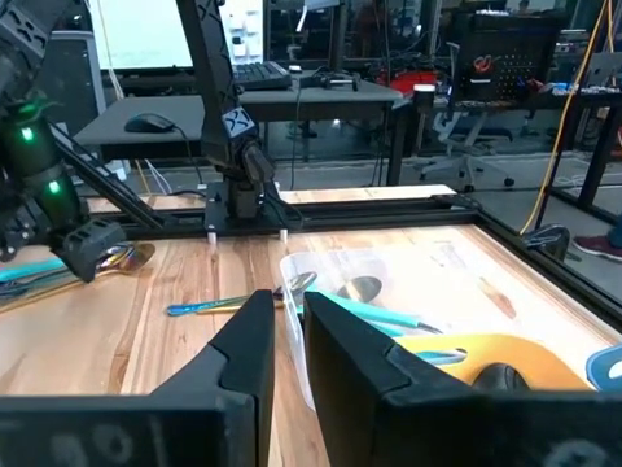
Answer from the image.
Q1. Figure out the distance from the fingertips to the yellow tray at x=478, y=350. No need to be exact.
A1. approximately 26 cm

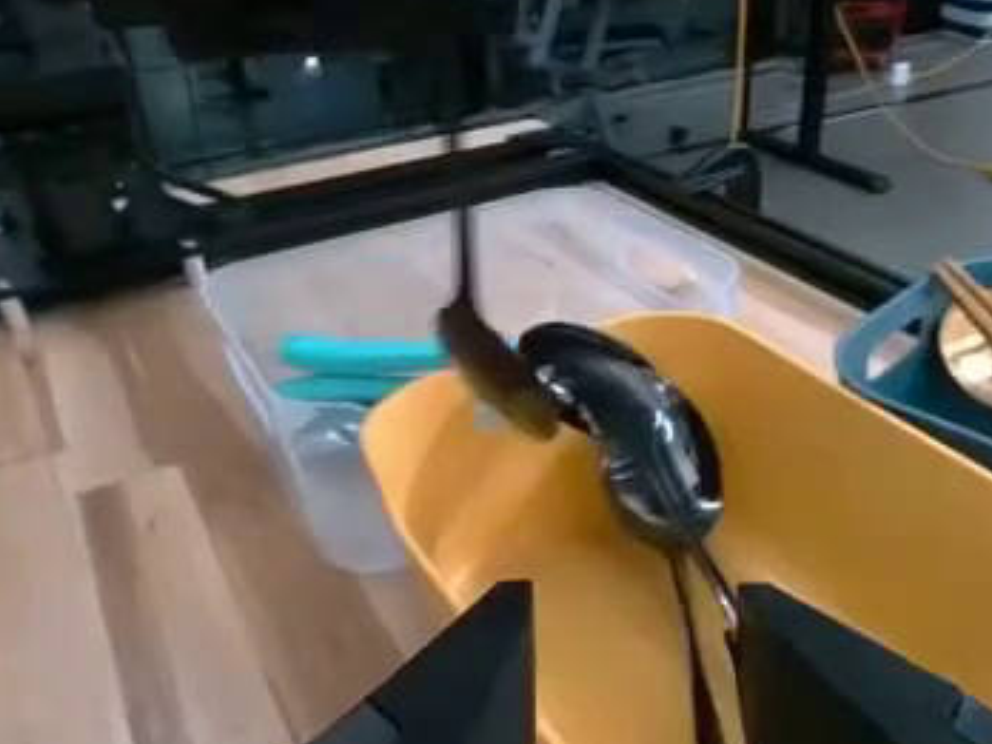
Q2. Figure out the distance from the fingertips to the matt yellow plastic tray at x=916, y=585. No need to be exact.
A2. approximately 20 cm

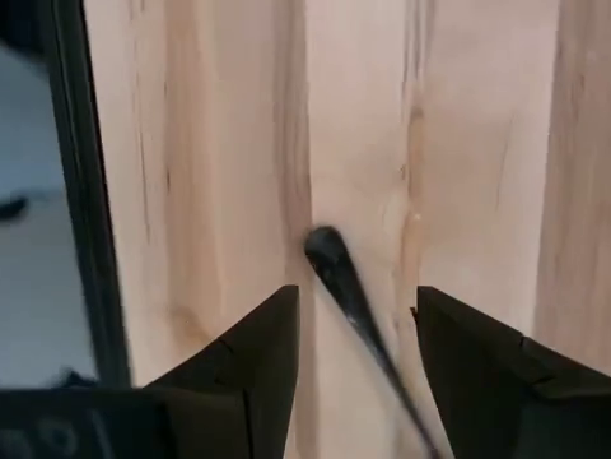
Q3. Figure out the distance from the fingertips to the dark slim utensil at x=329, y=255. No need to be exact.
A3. approximately 6 cm

